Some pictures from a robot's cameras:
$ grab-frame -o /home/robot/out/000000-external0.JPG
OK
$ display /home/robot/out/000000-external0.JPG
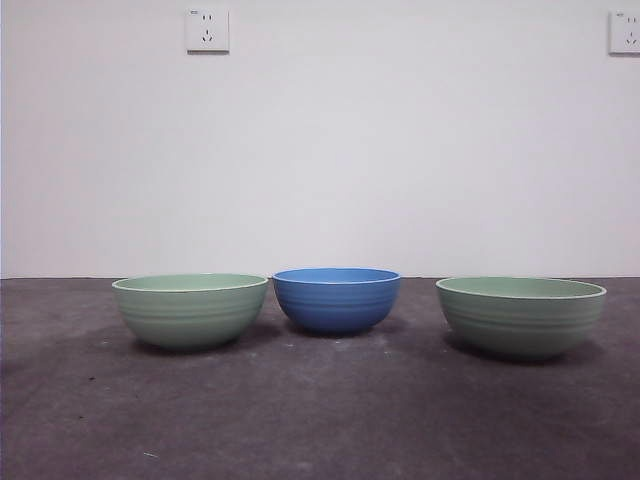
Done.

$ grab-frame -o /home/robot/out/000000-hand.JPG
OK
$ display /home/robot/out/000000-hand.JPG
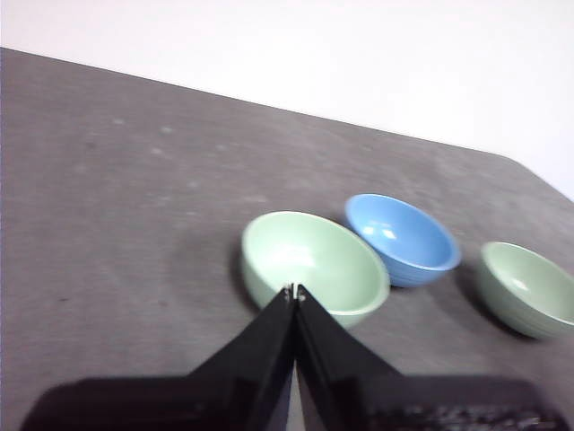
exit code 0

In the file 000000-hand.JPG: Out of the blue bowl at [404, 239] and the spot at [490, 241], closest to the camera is the blue bowl at [404, 239].
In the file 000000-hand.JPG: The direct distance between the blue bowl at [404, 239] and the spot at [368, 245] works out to 120 mm.
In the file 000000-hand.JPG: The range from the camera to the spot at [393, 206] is 534 mm.
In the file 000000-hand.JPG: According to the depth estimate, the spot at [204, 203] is 479 mm from the camera.
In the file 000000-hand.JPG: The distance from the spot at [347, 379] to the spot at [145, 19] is 762 mm.
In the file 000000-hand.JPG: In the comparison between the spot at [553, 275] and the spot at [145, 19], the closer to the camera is the spot at [553, 275].
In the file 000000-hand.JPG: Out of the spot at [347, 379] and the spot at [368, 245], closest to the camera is the spot at [347, 379].
